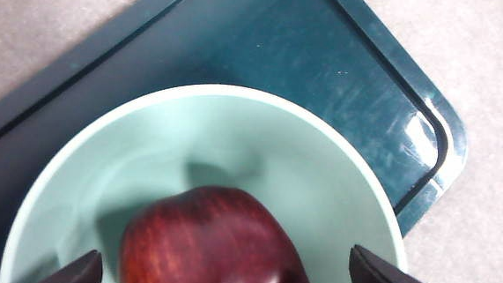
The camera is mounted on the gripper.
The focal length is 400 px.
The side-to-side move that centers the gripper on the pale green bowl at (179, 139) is two centimetres to the left.
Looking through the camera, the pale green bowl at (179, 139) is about sixteen centimetres away.
